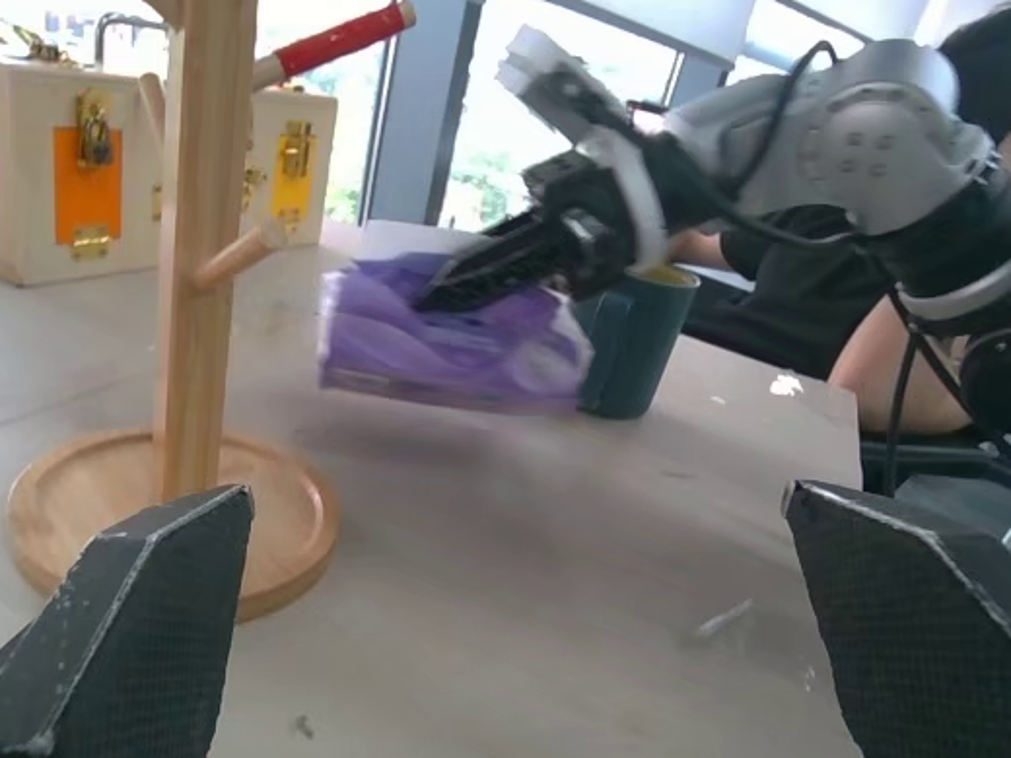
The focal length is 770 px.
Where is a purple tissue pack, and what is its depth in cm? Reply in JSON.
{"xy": [518, 354], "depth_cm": 36.7}
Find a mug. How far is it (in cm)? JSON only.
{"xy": [630, 323], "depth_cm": 45.7}
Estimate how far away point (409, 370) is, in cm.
35.7
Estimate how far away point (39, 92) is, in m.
0.41
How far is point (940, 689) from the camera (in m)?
0.07
